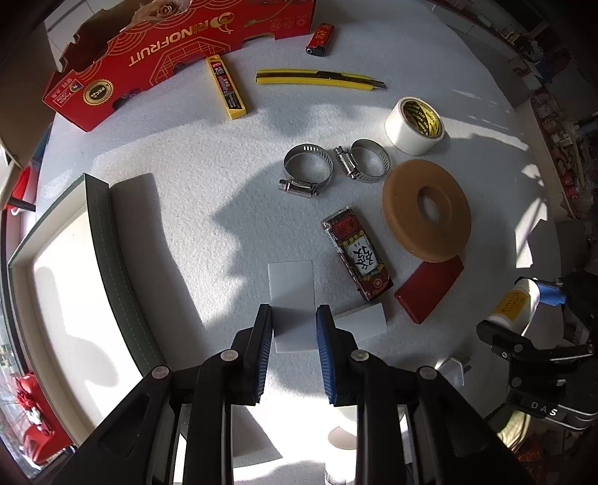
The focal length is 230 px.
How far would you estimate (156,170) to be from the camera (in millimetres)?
184

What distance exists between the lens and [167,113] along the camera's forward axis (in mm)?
191

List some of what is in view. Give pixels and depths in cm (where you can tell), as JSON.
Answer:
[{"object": "patterned box", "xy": [357, 257], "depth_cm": 18.6}, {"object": "grey-walled tray", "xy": [108, 261]}, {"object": "white block", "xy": [291, 294], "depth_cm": 11.9}]

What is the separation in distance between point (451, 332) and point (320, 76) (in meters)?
0.308

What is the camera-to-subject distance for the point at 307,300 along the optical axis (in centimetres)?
11.9

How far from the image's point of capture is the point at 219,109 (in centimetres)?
19.4

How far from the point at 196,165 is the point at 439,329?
0.936ft

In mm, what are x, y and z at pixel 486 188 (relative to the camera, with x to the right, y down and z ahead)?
(244, -83, 207)

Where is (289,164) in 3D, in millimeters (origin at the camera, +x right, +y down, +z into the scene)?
(-3, -79, 193)

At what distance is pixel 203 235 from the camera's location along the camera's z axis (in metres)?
0.185

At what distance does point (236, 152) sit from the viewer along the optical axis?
0.191 metres

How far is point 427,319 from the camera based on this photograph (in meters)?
0.190

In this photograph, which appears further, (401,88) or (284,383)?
(401,88)

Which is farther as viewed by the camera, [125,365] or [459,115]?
[459,115]

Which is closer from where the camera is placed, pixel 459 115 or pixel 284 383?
pixel 284 383

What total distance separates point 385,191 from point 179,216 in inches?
7.25

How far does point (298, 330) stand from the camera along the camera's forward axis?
118mm

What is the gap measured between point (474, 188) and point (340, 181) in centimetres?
17.5
